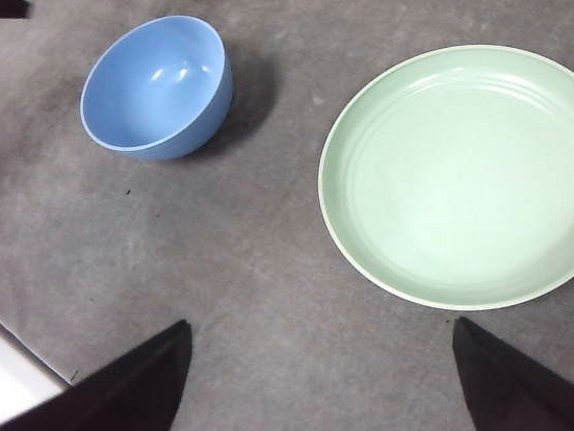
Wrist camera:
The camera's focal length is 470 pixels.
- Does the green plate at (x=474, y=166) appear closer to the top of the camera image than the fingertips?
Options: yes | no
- yes
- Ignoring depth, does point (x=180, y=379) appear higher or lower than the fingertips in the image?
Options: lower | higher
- lower
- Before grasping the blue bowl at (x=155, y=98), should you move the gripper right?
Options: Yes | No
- No
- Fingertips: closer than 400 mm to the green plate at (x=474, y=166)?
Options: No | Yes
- Yes
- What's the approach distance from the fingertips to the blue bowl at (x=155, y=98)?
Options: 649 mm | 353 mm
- 353 mm
